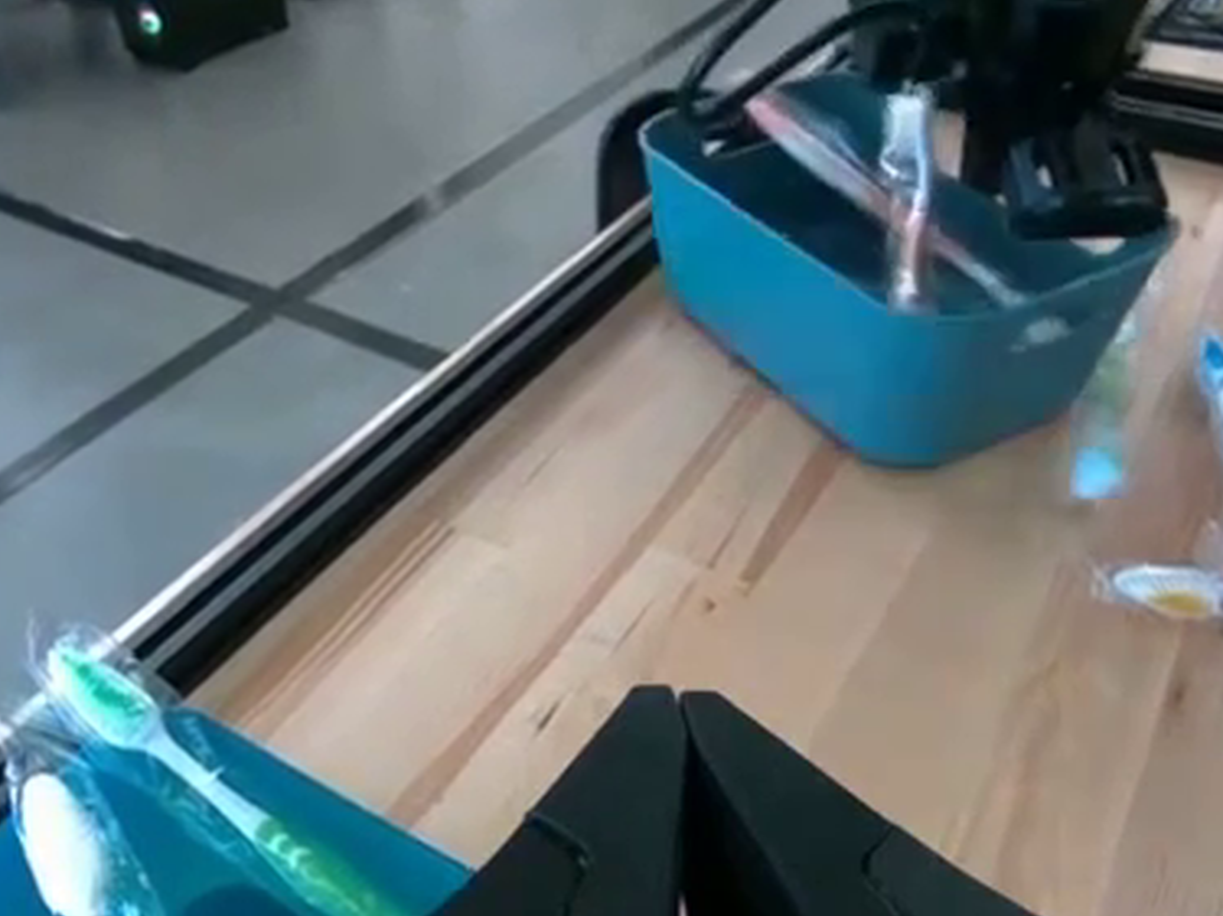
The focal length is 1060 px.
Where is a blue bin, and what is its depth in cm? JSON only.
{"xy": [924, 386], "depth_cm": 38.3}
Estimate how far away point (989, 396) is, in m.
0.39
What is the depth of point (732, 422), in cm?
44.6
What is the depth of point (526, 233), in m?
2.40
